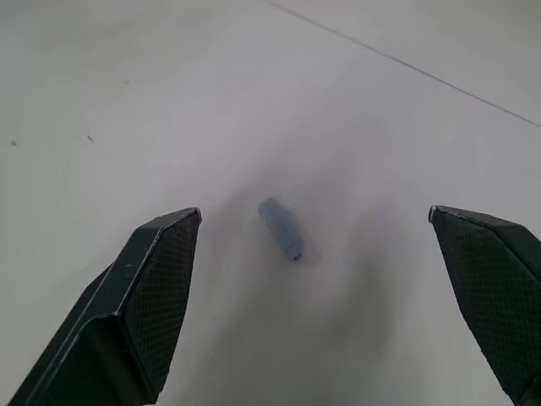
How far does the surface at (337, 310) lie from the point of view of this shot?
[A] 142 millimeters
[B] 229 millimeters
A
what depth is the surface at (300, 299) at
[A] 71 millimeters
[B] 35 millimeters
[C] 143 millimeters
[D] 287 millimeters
C
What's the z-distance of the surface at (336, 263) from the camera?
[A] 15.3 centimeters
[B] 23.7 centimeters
A
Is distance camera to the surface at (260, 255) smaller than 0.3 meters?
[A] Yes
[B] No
A
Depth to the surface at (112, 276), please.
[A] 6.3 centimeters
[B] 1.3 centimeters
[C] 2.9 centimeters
A
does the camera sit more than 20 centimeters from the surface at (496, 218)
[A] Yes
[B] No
B
